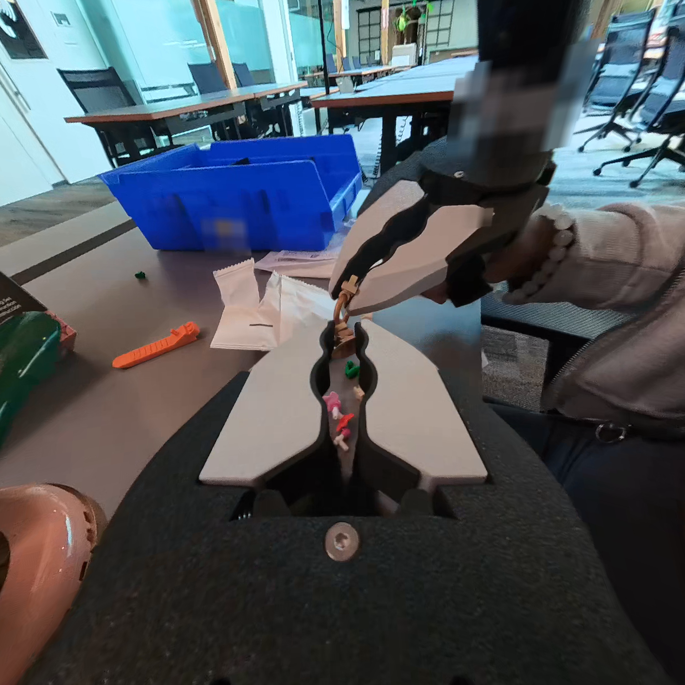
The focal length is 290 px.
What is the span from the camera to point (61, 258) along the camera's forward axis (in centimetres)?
43.4

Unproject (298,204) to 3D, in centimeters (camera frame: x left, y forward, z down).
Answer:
(5.1, 33.2, -15.9)

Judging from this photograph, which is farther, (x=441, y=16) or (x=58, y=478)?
(x=441, y=16)

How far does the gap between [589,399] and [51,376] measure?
479mm

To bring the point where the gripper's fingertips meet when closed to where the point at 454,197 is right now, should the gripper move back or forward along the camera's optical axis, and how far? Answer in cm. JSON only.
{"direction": "forward", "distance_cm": 2.9}

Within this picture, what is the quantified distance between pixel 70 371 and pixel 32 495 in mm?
196

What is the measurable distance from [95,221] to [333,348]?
2.214 feet

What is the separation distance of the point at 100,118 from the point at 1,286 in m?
2.425

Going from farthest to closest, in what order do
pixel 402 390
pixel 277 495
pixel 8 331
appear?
pixel 8 331
pixel 402 390
pixel 277 495

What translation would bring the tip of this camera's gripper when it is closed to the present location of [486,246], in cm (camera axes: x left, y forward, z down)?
(-7.2, 0.0, -3.9)

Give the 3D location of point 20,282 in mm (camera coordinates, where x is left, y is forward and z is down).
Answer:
(435, 387, -82)

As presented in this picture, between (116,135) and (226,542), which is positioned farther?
(116,135)

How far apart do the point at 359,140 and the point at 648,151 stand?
3193 mm

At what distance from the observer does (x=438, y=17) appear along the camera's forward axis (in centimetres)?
478.1

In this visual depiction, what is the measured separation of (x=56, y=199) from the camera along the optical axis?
330.7cm

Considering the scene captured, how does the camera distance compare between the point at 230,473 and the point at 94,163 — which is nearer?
the point at 230,473

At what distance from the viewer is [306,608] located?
42 millimetres

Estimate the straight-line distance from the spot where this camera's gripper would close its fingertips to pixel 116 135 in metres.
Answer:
3.036

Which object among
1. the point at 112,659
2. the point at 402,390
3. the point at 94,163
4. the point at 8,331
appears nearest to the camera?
the point at 112,659

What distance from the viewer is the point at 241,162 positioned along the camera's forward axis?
18.59 inches

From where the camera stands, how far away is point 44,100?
346.4 centimetres

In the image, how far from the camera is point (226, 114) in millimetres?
2343

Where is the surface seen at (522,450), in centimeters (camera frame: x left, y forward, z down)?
(-4.3, 6.9, 2.6)

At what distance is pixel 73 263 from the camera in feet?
1.374

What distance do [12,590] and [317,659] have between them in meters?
0.106

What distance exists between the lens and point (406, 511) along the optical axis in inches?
2.24

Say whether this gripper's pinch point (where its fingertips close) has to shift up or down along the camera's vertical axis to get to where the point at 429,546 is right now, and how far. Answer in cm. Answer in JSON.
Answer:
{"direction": "down", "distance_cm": 4.4}
